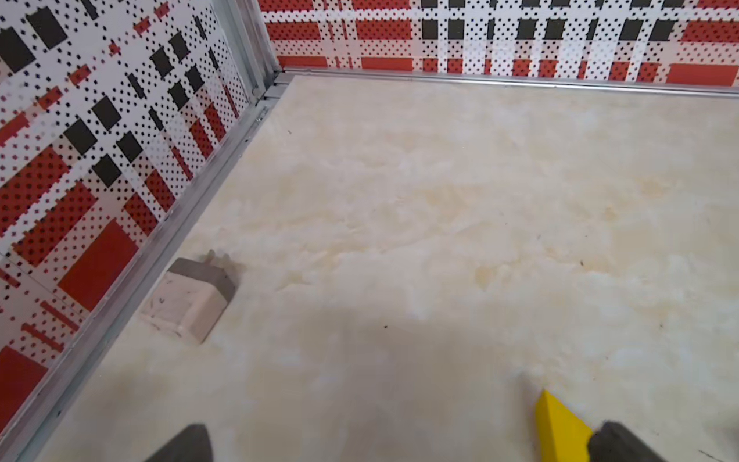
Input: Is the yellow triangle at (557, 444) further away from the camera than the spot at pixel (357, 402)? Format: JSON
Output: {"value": false}
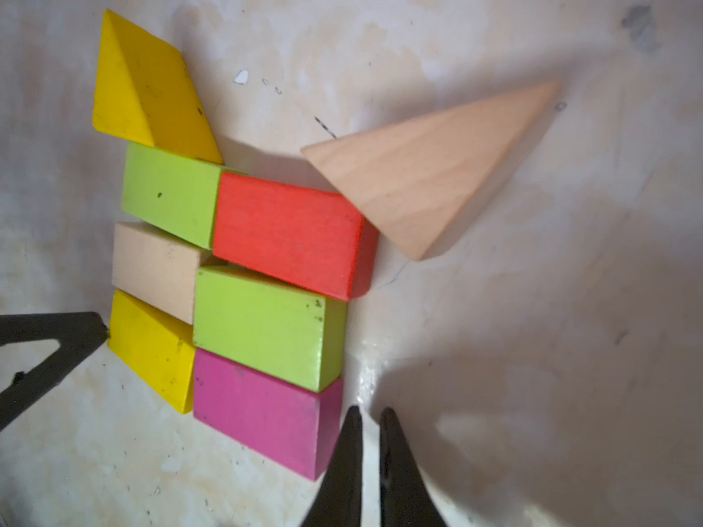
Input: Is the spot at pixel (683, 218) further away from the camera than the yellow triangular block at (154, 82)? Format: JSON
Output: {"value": false}
